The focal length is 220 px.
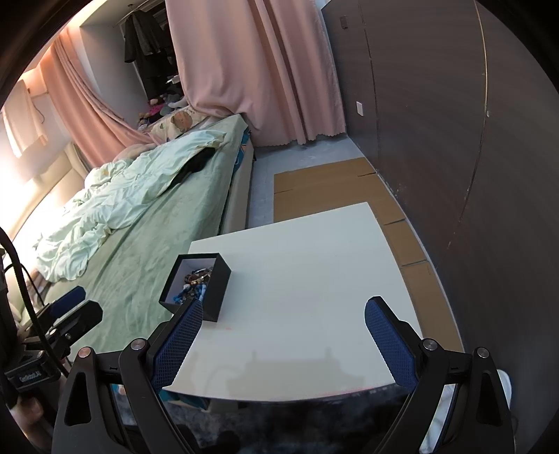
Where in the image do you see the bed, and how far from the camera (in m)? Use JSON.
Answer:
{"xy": [147, 223], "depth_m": 0.668}

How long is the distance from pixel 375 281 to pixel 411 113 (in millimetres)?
715

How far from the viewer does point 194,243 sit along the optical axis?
20.23 inches

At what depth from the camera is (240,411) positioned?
0.554 m

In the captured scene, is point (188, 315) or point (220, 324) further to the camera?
point (220, 324)

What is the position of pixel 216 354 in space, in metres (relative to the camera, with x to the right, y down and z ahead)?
(-0.109, 0.189, 0.309)

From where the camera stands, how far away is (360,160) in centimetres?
136.4

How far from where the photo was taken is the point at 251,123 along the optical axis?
4.941ft

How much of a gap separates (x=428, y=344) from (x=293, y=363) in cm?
25.5

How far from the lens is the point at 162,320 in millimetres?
378

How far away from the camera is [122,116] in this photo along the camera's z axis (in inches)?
57.23

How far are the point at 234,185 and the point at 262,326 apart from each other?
0.825m

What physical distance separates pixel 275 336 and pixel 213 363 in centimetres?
11.4

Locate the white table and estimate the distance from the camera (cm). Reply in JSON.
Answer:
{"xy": [307, 265], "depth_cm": 38.7}

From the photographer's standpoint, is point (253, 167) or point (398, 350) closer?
point (398, 350)

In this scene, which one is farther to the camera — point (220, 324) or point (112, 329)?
point (112, 329)

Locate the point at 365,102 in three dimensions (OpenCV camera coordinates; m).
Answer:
(0.491, -0.814, 1.008)

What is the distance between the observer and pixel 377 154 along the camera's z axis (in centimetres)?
111.5

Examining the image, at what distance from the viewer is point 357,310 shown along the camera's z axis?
0.303 metres
